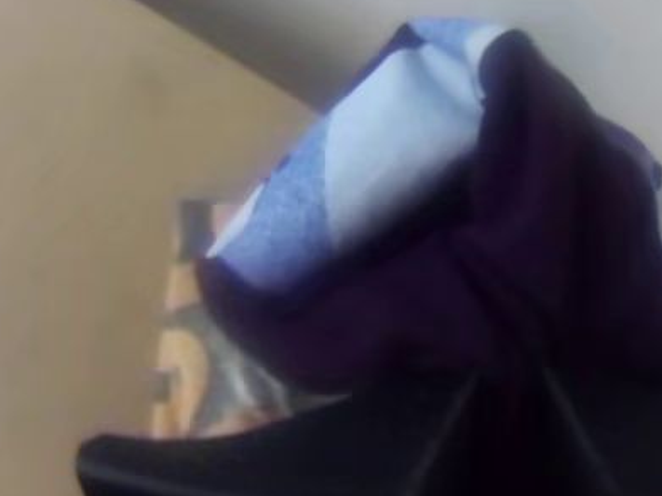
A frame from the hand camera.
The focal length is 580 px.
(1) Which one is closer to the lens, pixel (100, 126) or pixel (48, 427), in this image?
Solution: pixel (48, 427)
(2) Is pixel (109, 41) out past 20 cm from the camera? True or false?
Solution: true
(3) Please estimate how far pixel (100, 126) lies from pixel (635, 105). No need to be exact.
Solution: 39 cm
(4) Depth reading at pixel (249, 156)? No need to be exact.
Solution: 27 cm
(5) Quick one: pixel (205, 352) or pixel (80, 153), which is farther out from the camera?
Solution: pixel (80, 153)
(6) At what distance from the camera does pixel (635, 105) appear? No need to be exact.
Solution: 41 cm
